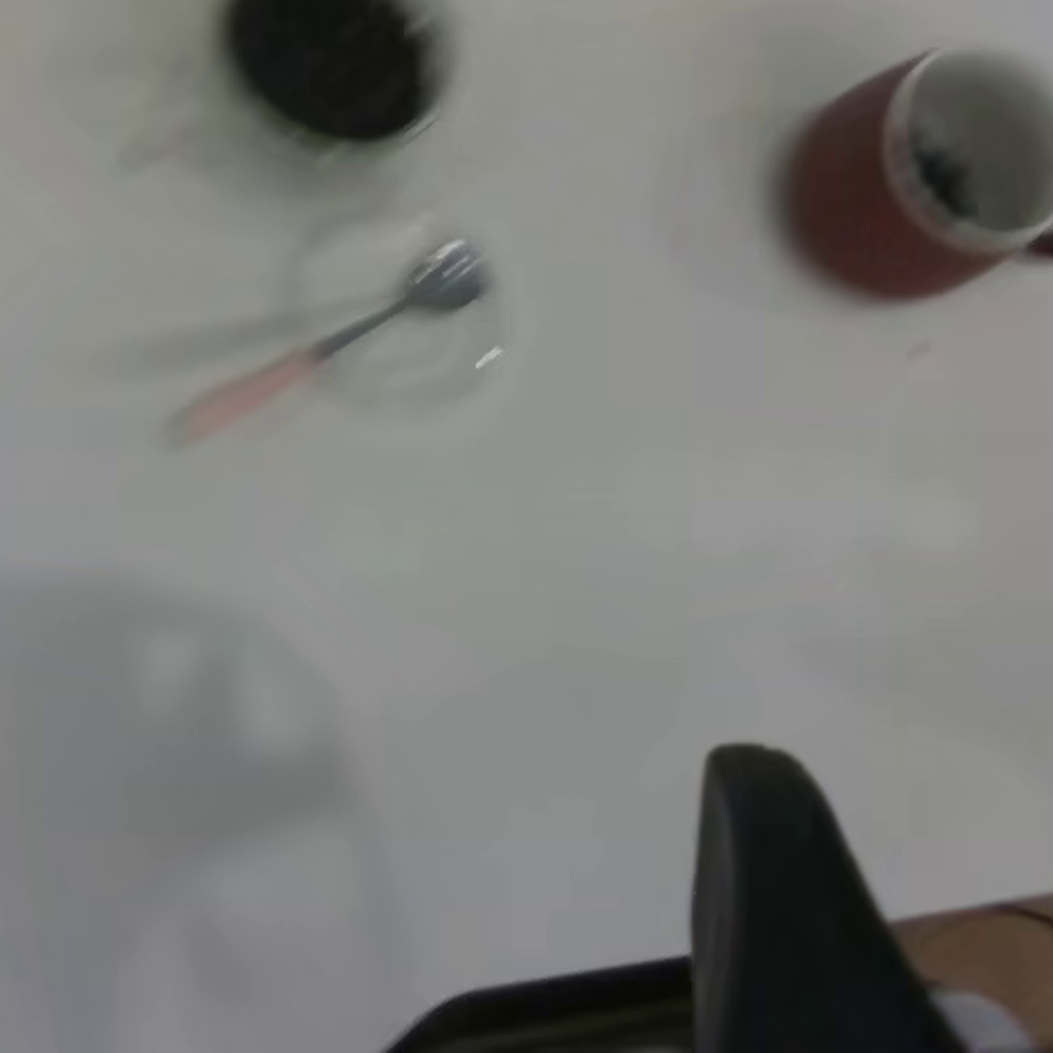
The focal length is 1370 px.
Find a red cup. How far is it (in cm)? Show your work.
Pixel: (910, 176)
Edges: (911, 59), (969, 278)
Size in the image = √((969 − 911)² + (278 − 59)²) = 227 px
Actual size ≈ 8.8 cm
Depth = focal length × actual size ÷ size in the image = 1370 × 8.8 ÷ 227 = 53.1 cm
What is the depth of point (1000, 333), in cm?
61.5
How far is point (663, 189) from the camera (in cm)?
58.6
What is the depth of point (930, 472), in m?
0.60
